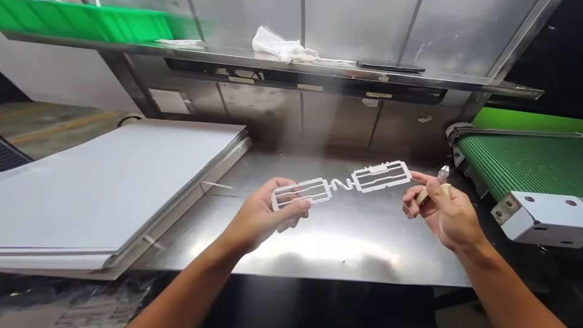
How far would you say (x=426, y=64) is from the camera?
15.95 inches

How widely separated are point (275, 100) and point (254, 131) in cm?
19.9

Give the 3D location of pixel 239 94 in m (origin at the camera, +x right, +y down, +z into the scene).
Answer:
(-0.160, -0.297, 0.663)

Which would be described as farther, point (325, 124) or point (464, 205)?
point (325, 124)

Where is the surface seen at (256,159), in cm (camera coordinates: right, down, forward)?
(-11.5, -2.7, 75.8)

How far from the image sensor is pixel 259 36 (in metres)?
0.471

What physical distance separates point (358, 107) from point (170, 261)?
0.642 meters

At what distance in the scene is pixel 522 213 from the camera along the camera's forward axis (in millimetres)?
232

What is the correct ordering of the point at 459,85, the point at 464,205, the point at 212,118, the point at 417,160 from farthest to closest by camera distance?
the point at 212,118, the point at 417,160, the point at 459,85, the point at 464,205

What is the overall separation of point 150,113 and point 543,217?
1.111m

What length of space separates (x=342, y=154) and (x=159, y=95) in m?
0.661

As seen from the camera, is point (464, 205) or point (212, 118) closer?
point (464, 205)

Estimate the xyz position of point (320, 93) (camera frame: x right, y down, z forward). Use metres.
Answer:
(0.086, -0.291, 0.574)

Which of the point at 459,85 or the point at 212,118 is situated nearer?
the point at 459,85

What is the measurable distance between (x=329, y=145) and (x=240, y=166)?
1.052 ft

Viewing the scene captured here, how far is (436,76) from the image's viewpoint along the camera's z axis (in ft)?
1.363

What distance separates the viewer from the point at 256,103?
670 millimetres

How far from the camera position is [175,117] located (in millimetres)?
830

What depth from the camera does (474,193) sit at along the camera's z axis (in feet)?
1.607

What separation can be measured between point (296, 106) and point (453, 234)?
601 mm

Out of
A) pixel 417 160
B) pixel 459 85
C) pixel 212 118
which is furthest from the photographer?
pixel 212 118

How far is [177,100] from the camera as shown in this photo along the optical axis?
0.739 m

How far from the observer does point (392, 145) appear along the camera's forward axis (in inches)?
25.47
